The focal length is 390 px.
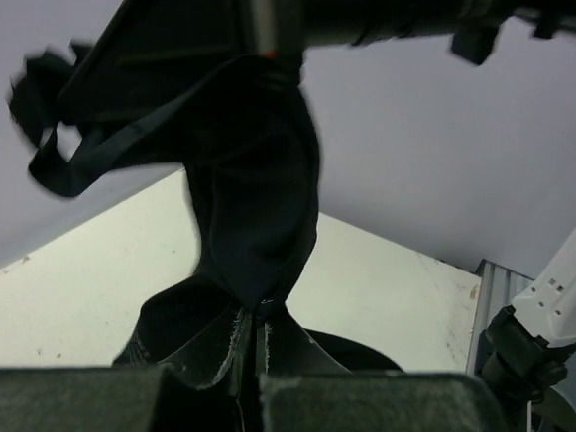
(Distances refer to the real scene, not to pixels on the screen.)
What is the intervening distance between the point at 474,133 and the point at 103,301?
680 millimetres

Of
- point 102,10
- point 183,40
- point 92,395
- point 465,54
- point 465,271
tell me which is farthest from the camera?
point 465,271

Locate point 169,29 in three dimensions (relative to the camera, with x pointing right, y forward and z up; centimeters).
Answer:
(-4.4, 14.4, 7.0)

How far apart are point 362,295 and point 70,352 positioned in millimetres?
452

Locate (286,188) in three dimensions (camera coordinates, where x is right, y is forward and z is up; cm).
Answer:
(-0.1, 12.1, 0.8)

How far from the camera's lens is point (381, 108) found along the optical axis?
0.742 m

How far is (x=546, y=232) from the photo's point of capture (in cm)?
70.0

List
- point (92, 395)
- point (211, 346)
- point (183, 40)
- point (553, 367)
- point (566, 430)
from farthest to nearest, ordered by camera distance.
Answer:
point (566, 430) → point (553, 367) → point (183, 40) → point (211, 346) → point (92, 395)

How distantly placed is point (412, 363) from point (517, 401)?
0.447 ft

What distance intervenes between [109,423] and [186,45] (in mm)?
141

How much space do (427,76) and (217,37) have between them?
0.625m

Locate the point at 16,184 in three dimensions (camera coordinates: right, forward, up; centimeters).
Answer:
(-44.7, 62.8, 5.1)

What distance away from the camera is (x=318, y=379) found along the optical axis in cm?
3.3

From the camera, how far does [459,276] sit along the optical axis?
0.743m

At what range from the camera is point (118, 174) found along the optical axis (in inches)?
32.28

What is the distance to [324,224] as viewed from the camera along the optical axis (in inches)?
32.61

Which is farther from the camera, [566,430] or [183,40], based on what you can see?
[566,430]

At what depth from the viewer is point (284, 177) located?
12.1 centimetres

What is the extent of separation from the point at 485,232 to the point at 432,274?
0.452ft

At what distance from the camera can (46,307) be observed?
565 mm

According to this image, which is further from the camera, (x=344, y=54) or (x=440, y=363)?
(x=344, y=54)

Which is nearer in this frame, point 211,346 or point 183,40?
point 211,346

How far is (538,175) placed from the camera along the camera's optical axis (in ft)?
2.177
